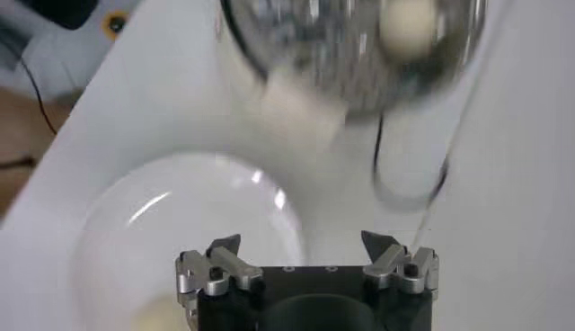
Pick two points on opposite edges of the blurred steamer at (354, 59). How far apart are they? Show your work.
Real size ≈ 24.8 cm
Endpoints: (247, 59), (470, 59)
Size in pixels = 470 - 247 = 223 px
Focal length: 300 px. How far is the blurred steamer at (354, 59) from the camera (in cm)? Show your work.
Depth = focal length · real size / size in pixels = 300 · 24.8 / 223 = 33.4 cm
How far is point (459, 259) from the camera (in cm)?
49.2
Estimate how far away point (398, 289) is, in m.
0.148
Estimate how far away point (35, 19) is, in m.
0.783
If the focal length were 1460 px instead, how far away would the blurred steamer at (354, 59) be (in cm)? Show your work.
Depth = focal length · real size / size in pixels = 1460 · 24.8 / 223 = 162.4 cm
